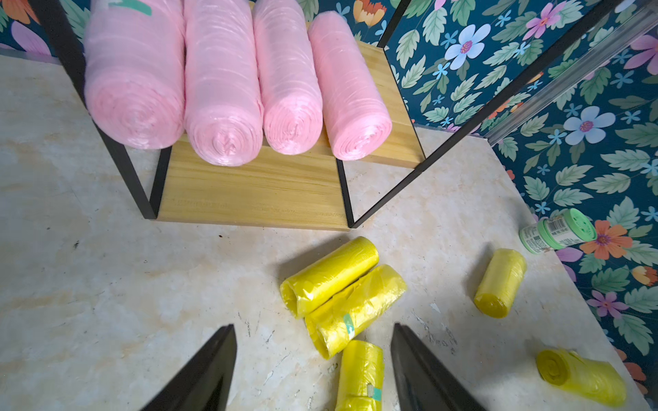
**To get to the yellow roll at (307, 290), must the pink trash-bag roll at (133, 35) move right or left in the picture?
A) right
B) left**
A) right

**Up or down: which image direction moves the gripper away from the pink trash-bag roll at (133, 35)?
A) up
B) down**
B) down

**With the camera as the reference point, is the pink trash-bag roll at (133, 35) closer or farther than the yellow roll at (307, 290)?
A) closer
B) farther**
A) closer

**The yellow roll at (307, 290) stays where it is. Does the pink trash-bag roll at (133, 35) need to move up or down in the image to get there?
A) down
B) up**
A) down

